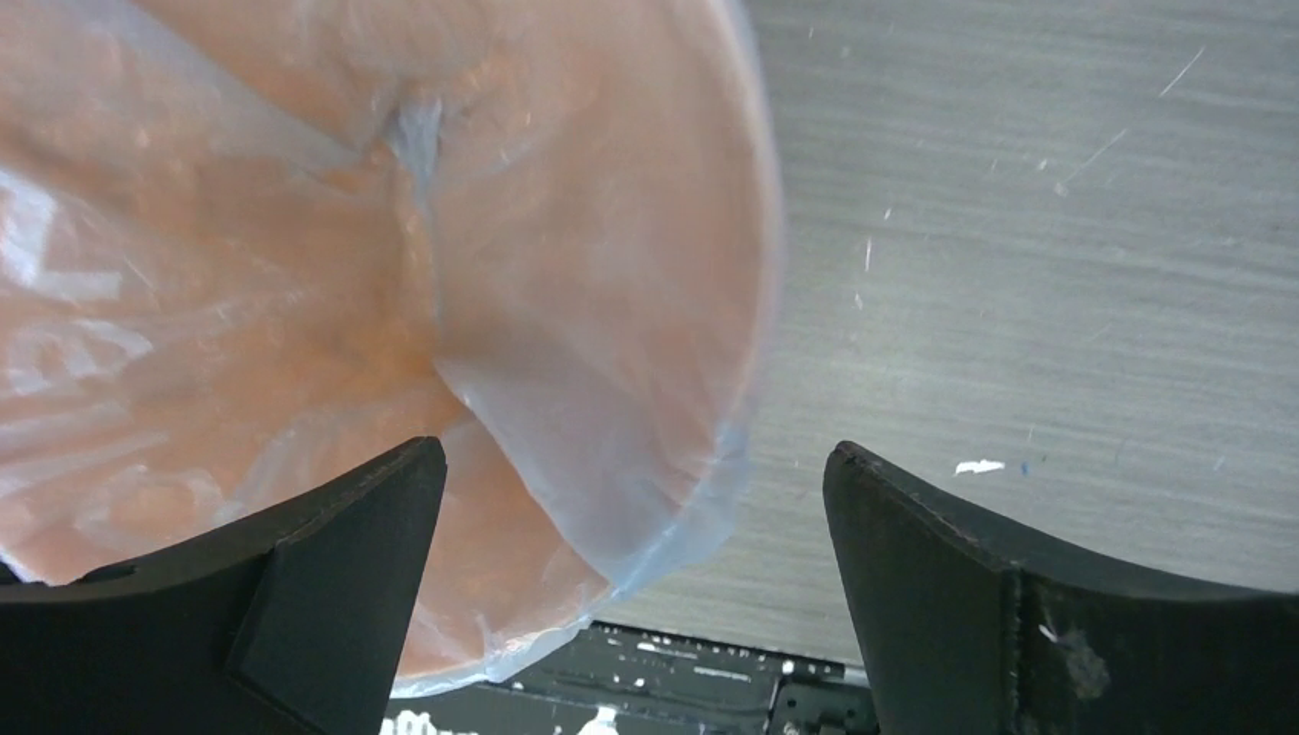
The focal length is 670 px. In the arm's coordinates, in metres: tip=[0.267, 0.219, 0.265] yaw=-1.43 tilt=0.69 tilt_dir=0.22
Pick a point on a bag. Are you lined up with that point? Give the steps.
Bag: pixel (389, 221)
Going straight down, the gripper lands at: (664, 328)
Offset right in the image ~ -0.147 m
Offset up in the image ~ 0.062 m
Image right, in the arm's axes = (cos(yaw), sin(yaw)) = (cos(-1.43), sin(-1.43)) = (0.140, -0.990)
Image up, in the arm's axes = (-sin(yaw), cos(yaw)) = (0.990, 0.140)
Move = offset right * image right + offset up * image up = -0.147 * (0.140, -0.990) + 0.062 * (0.990, 0.140) = (0.041, 0.154) m
Target = tip + move = (0.267, 0.219) + (0.041, 0.154) = (0.308, 0.373) m
Distance to move = sqrt(0.041**2 + 0.154**2) = 0.159 m
Lined up (within 0.02 m)? 0.159 >= 0.02, so no
